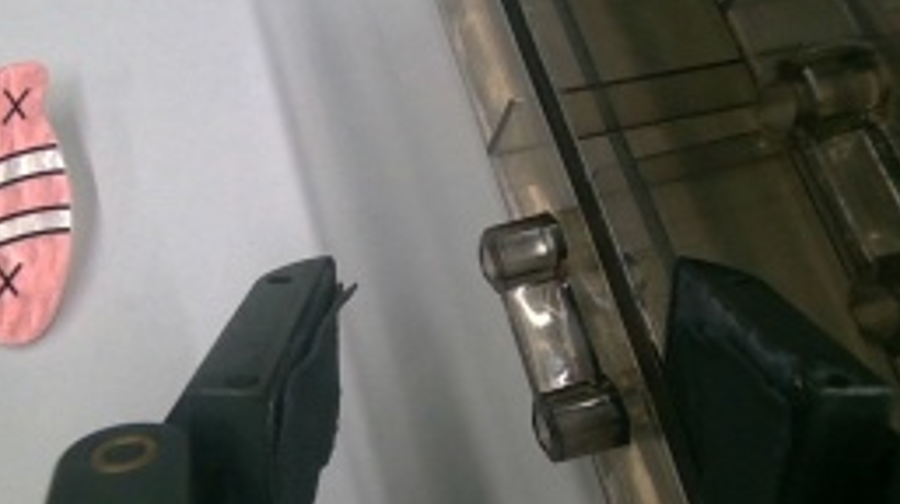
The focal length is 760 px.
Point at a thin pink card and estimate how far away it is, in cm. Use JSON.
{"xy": [15, 190], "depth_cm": 15.1}
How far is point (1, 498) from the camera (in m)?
0.14
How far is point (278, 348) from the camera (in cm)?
7.7
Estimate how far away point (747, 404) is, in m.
0.08
